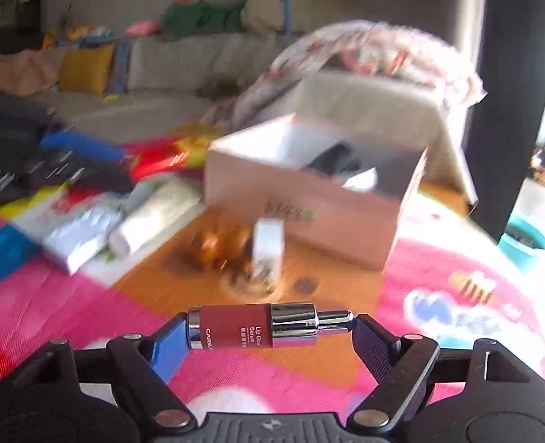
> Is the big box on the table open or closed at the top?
It is open at the top.
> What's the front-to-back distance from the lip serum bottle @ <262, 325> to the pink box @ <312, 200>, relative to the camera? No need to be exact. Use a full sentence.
The pink box @ <312, 200> is more remote from the camera than the lip serum bottle @ <262, 325> by 16 centimetres.
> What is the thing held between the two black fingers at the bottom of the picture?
A lip serum tube
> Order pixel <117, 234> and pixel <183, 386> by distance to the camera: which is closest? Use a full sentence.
Out of pixel <117, 234> and pixel <183, 386>, closest to the camera is pixel <183, 386>.
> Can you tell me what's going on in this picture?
A black gripper holds a small red and silver cosmetic tube above a brightly coloured surface, with an open pink box, other small items and a sofa blurred behind it.
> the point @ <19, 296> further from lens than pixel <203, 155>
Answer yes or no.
no
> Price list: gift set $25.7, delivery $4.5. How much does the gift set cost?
The gift set costs $25.7.
